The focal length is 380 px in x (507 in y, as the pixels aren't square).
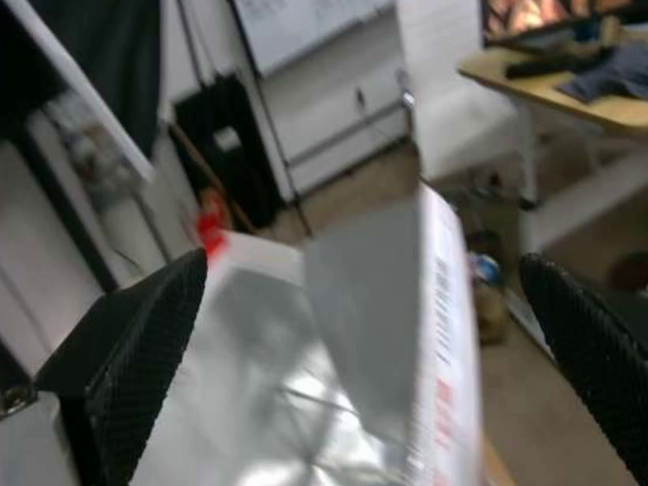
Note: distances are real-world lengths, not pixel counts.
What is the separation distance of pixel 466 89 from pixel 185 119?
1696 mm

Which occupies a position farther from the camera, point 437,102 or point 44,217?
point 437,102

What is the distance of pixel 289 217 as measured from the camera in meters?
2.84

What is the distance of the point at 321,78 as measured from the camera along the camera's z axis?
2.69 metres

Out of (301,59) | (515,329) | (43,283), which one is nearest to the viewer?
(43,283)

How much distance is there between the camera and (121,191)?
1.62 meters

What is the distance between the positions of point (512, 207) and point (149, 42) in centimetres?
172.9

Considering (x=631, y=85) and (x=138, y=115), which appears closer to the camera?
(x=631, y=85)

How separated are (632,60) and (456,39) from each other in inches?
42.53

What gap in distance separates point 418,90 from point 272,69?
0.90 meters

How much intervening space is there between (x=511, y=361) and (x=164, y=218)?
1.61m

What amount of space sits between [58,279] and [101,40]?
51.1 centimetres

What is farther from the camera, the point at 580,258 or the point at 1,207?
the point at 580,258

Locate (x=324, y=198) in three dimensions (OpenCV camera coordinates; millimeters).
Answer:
(10, -251, 2881)

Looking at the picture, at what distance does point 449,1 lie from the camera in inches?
72.05

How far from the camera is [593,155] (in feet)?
5.96

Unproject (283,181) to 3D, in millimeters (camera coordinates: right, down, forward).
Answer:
(-294, -341, 2857)

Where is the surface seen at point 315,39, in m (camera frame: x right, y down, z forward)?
(-0.050, -0.928, 2.319)

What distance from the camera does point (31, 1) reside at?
2.844ft

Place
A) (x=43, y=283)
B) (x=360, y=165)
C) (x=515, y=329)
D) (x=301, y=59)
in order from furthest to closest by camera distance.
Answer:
(x=360, y=165), (x=301, y=59), (x=515, y=329), (x=43, y=283)

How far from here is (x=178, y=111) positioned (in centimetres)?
242.9

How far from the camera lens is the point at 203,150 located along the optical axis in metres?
2.56

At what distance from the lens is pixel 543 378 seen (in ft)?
4.30
